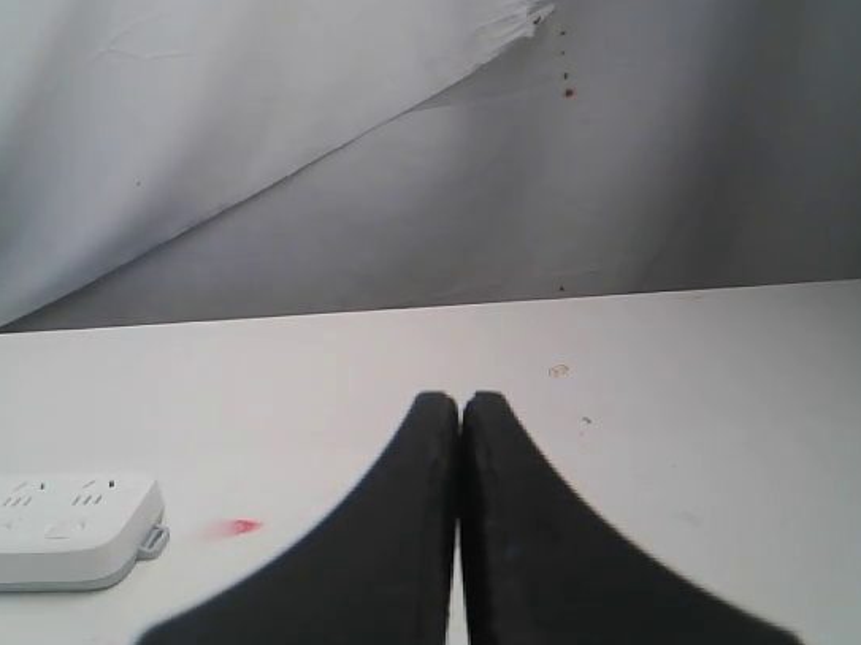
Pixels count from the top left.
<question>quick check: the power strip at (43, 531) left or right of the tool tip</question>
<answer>Left</answer>
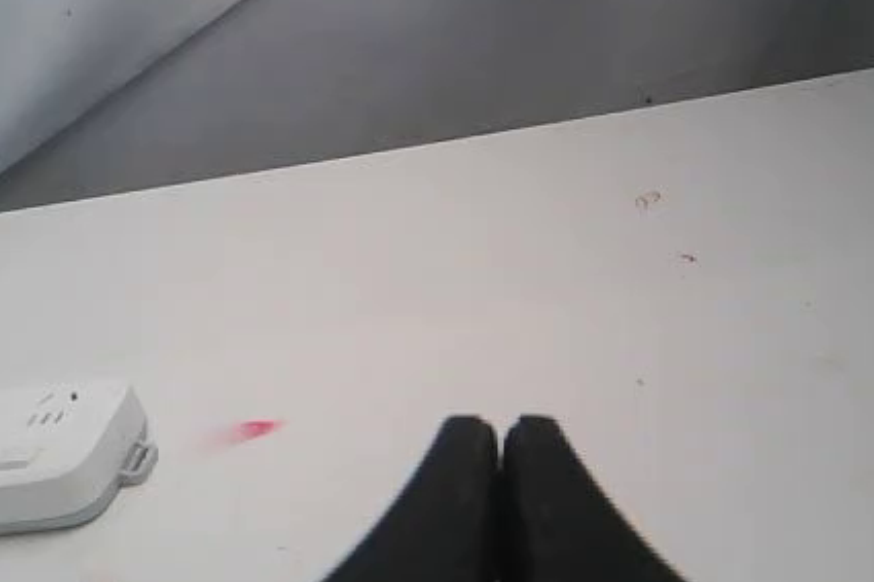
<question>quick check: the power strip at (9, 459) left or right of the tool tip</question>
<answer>Left</answer>
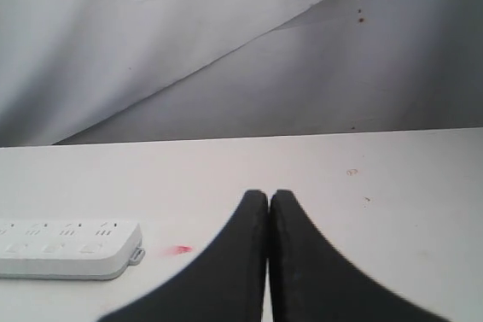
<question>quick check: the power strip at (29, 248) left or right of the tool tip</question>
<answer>Left</answer>
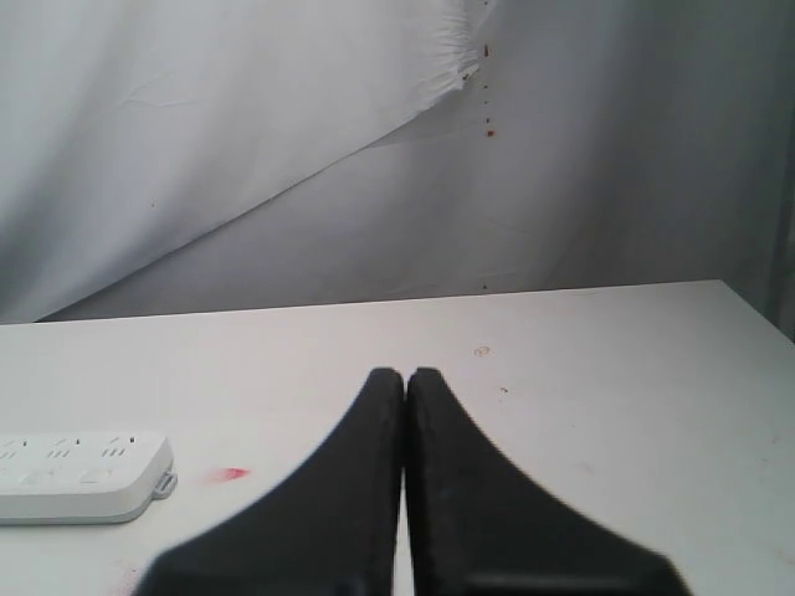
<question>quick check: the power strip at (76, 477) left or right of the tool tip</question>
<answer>Left</answer>
